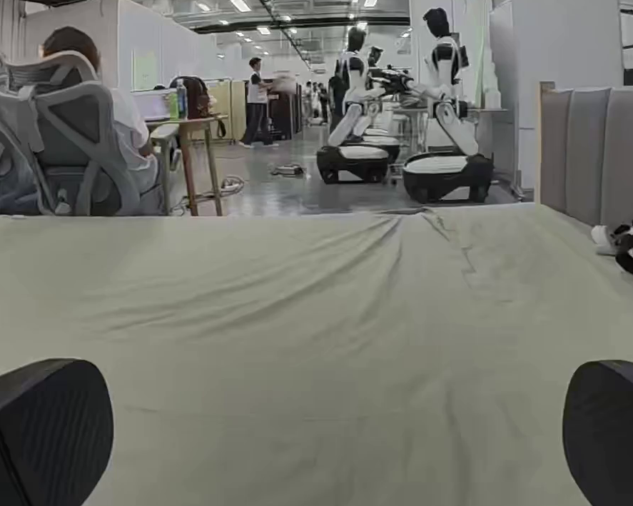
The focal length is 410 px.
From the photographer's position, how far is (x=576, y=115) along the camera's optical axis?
817 mm

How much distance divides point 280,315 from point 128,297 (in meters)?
0.28

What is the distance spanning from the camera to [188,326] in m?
0.59

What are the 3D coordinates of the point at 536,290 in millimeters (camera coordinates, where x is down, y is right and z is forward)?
(75, 360, 615)

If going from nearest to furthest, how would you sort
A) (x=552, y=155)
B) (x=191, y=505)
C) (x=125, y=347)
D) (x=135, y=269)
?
1. (x=191, y=505)
2. (x=125, y=347)
3. (x=135, y=269)
4. (x=552, y=155)

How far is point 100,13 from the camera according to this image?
4112 millimetres

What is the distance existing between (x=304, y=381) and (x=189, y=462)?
0.550 feet

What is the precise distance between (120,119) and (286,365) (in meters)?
0.98

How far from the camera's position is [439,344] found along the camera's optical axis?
519 mm

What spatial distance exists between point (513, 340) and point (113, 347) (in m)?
0.54

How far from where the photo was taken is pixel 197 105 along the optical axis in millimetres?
1963

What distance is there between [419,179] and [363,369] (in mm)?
2250

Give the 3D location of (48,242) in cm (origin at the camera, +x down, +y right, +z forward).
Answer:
(0.6, -68.9, 91.5)

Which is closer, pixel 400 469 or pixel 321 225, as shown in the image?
pixel 400 469

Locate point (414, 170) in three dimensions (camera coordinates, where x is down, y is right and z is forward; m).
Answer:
(-0.530, 0.645, 2.560)

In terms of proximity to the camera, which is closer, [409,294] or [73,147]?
[409,294]

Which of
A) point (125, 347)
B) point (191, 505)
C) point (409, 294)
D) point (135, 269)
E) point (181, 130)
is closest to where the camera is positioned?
point (191, 505)

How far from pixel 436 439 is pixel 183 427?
25.2 centimetres

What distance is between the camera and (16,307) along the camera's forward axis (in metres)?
0.61

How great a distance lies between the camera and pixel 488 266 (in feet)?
2.36

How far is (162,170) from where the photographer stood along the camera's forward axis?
1.46 meters

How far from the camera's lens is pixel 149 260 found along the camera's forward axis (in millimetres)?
826

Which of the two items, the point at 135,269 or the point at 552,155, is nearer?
the point at 135,269
